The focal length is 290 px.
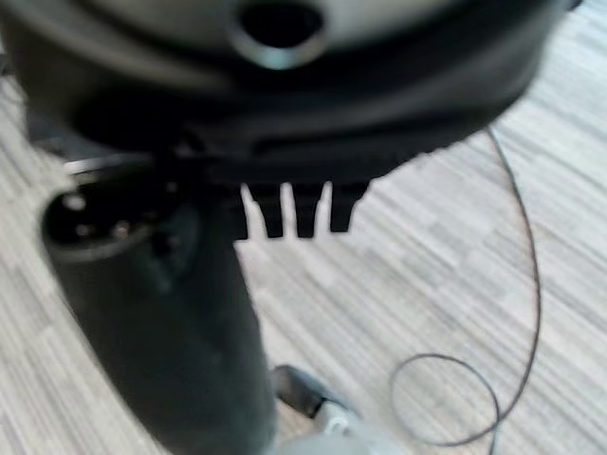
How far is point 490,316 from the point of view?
1.885ft

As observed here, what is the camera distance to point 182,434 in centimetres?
8.8

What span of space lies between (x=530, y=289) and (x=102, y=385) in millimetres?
906

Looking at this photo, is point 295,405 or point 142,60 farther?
point 295,405

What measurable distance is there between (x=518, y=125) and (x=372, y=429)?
761 millimetres

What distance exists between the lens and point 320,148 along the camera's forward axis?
0.201ft

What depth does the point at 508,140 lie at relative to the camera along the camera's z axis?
0.687 metres

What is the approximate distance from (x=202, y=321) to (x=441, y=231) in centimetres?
65.6

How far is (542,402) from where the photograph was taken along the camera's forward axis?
0.518 m

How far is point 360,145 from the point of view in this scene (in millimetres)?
61

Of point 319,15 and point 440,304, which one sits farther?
point 440,304

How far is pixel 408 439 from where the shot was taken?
1.709 feet

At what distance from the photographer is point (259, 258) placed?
2.165 ft

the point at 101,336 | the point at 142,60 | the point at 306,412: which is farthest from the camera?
the point at 306,412

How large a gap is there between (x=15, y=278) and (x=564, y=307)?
1.264 metres

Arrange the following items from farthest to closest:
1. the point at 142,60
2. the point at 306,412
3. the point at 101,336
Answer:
the point at 306,412
the point at 101,336
the point at 142,60

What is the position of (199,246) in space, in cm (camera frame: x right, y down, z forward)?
(-2.6, 0.2, 7.1)

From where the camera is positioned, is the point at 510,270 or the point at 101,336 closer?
the point at 101,336

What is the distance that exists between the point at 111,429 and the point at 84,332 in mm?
700

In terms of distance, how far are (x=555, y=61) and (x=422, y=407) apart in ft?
2.978

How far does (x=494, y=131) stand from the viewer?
0.699 m

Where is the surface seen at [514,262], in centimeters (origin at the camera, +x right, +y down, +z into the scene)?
(44.6, 5.1, 60.2)

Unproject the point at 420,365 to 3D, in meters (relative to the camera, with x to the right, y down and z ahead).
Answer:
(0.230, 0.248, 0.558)
